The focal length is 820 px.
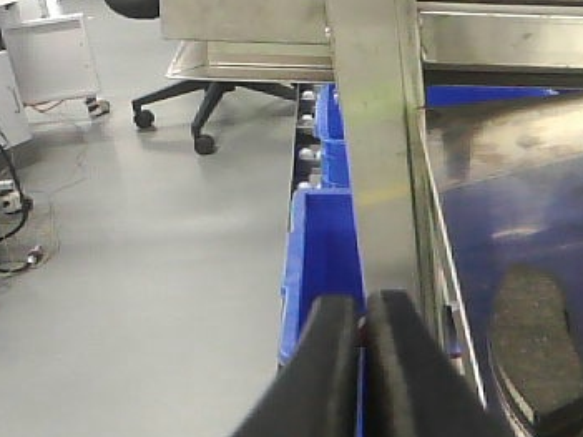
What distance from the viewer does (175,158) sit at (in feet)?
8.493

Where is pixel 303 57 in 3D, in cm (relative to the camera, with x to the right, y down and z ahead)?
(0.9, -13.0, 65.3)

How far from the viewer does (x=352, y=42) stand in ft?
1.920

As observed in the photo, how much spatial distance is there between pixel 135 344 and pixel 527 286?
4.847 ft

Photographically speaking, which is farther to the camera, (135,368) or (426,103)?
(135,368)

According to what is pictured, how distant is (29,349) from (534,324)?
5.281ft

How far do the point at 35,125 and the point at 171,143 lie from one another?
625mm

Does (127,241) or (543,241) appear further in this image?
(127,241)

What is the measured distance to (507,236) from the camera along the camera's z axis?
0.439 metres

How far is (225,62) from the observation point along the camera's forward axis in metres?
0.676

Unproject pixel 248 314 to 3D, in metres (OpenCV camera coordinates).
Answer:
(-0.092, 0.207, 1.809)

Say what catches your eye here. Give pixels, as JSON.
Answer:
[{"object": "chair", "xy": [173, 87]}]

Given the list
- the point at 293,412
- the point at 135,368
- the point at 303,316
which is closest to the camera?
the point at 293,412

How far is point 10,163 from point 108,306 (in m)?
0.764

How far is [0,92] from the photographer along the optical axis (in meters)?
2.585

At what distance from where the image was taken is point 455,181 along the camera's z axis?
504 mm

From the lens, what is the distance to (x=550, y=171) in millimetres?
497

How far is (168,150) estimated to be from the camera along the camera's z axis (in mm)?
2649
